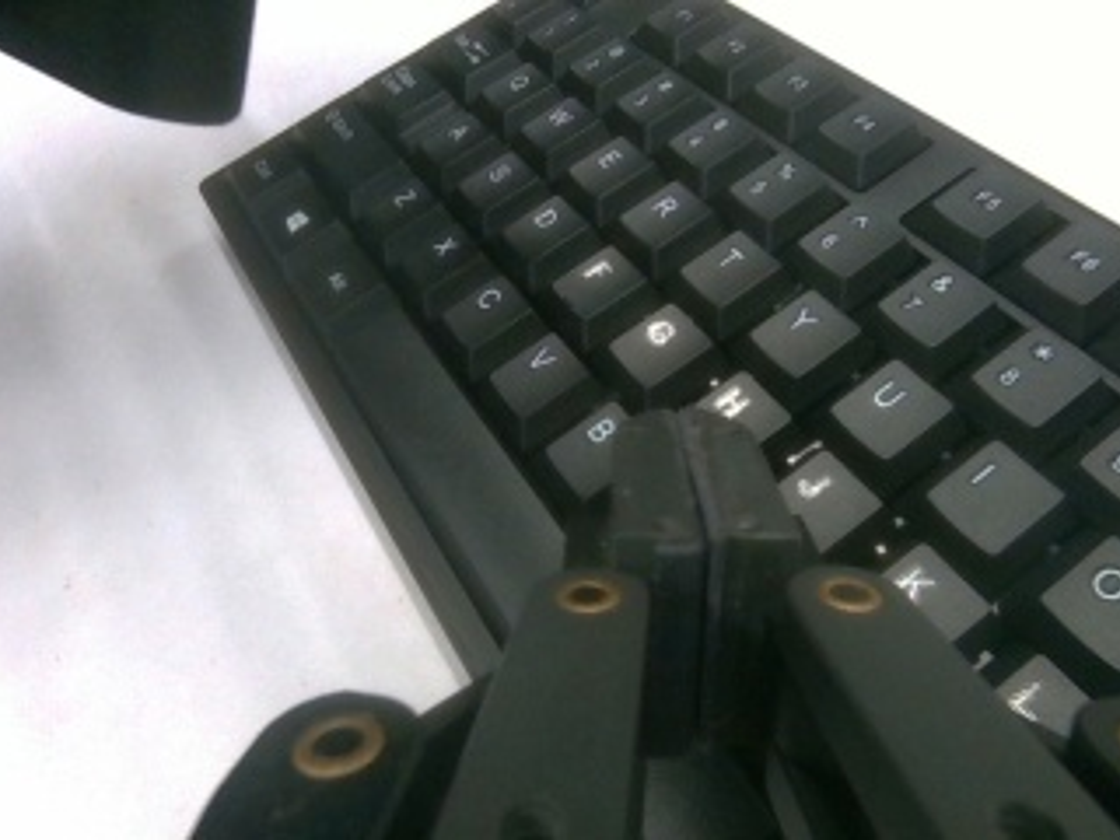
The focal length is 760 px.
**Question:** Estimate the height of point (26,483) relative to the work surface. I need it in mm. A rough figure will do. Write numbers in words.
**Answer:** Zero millimetres

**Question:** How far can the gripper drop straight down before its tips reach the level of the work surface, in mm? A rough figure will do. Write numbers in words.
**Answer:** Twenty-six millimetres

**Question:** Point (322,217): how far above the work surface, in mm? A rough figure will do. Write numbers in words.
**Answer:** Nineteen millimetres

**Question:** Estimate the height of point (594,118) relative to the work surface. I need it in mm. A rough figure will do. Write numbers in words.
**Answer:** Twenty-one millimetres

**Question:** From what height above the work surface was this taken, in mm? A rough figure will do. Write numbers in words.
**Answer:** One hundred twenty-five millimetres

